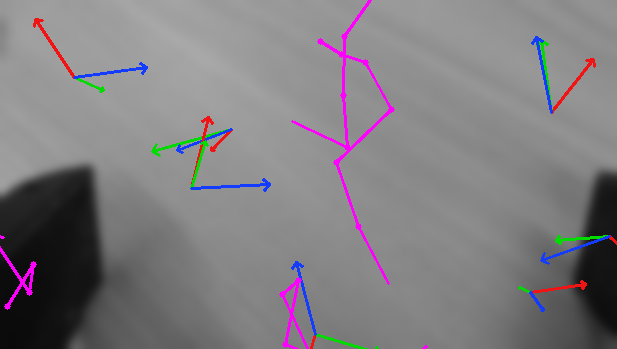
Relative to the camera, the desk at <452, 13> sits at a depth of 129 millimetres.
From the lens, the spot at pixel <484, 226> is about 106 millimetres away.
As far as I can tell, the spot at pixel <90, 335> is 94 millimetres from the camera.
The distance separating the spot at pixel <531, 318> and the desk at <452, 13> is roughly 71 millimetres.
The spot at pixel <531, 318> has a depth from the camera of 99 millimetres.
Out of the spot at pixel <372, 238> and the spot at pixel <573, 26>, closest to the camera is the spot at pixel <372, 238>.
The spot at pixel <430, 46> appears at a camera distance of 124 millimetres.
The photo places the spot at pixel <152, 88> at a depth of 117 millimetres.
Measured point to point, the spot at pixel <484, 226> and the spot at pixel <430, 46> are 44 millimetres apart.
